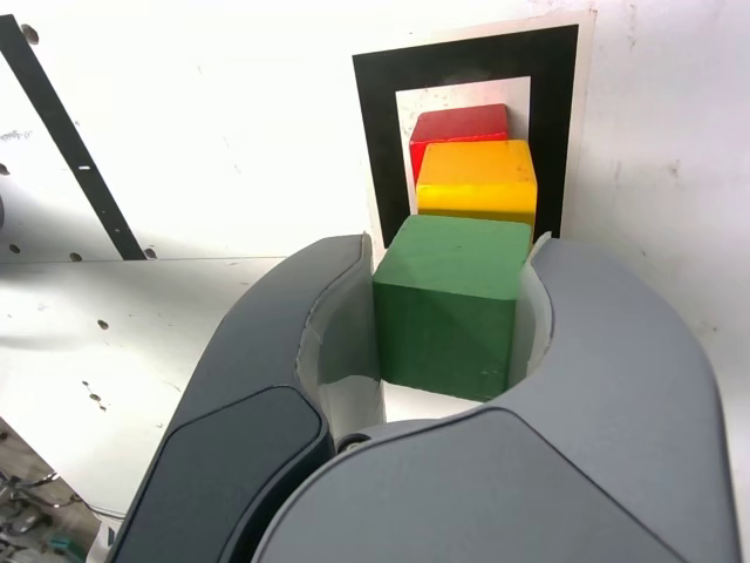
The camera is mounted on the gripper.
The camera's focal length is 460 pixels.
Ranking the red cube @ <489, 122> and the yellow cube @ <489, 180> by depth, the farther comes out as the red cube.
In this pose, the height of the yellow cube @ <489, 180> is 8 centimeters.
